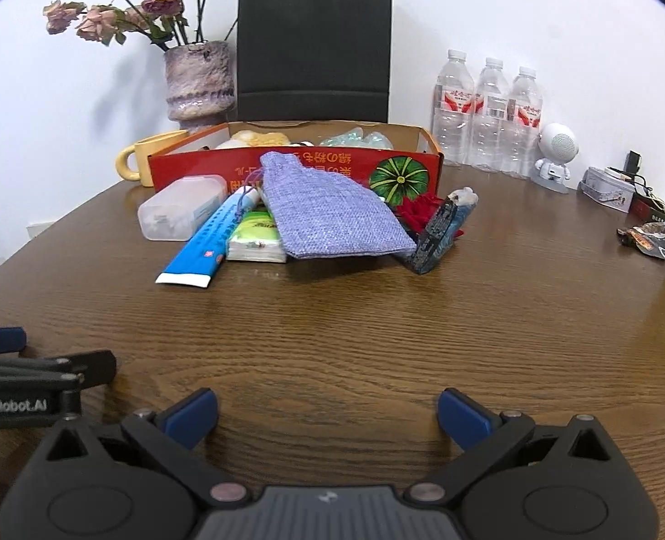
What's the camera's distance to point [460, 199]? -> about 21.3cm
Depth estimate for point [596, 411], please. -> about 13.5cm
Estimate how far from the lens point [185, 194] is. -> about 30.6cm
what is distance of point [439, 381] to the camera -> about 16.0cm
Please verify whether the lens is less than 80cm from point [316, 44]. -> yes
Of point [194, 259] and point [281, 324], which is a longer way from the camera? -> point [194, 259]
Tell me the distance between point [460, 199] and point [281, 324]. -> about 14.2cm
